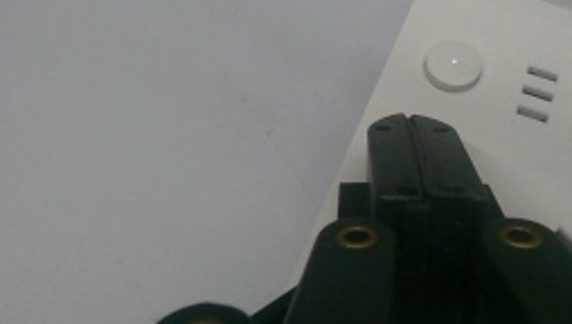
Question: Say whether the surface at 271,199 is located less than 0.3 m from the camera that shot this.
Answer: Yes

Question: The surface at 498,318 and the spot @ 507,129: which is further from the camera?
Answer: The spot @ 507,129

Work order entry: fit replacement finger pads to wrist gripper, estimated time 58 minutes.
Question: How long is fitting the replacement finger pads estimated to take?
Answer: The work order estimates 58 minutes.

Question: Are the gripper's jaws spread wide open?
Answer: No, the two jaws are closed together.

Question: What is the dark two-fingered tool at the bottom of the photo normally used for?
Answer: Gripping and picking up objects

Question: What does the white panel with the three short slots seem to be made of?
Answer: Plastic, by the look of it

